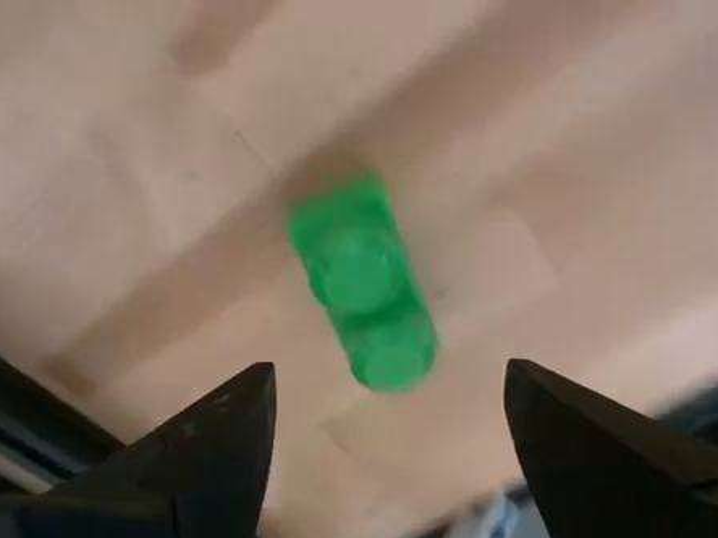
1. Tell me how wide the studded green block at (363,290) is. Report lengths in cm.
Roughly 3.0 cm.
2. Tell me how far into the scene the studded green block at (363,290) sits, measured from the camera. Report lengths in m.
It's about 0.159 m away.
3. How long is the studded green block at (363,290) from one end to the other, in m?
I'd say 0.073 m.
